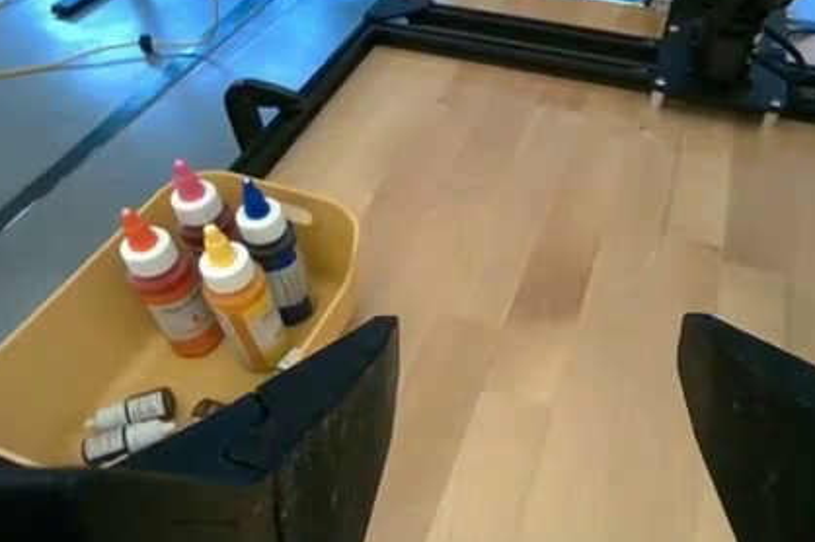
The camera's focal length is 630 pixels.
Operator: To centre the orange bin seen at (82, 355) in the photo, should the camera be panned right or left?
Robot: left
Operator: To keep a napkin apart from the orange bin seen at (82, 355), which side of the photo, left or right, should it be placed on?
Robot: right
